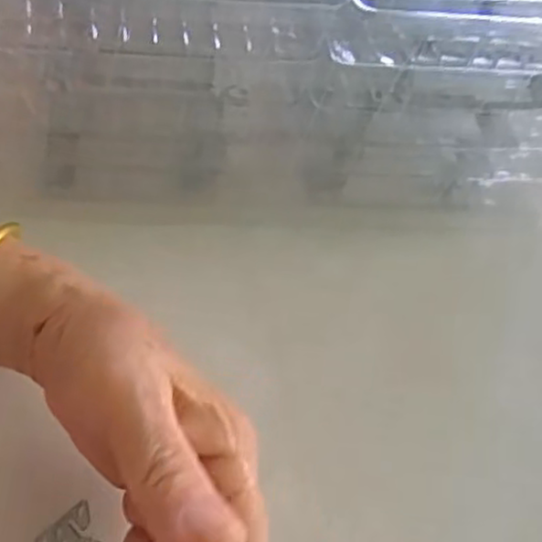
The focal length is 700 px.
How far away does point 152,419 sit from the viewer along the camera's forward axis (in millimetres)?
231

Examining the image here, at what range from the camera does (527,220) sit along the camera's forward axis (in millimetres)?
457

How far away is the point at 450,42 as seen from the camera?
358 mm

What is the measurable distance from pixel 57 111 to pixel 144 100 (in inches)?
1.74

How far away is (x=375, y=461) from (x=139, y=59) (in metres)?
0.226

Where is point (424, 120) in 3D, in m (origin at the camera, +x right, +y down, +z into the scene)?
(0.075, -0.078, 0.380)

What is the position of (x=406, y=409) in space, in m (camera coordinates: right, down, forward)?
(0.065, 0.070, 0.390)

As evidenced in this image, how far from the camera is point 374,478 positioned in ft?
1.207

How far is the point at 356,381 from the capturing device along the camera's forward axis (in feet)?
1.275

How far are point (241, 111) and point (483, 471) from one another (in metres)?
0.214

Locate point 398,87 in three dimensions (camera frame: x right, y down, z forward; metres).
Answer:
(0.059, -0.090, 0.354)

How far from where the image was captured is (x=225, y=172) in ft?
1.276

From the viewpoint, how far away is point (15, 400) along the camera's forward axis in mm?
331

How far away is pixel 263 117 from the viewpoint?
0.359m

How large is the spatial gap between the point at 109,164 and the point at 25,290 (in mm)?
112

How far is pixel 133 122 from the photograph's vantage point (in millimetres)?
349

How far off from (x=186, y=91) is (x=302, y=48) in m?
0.058
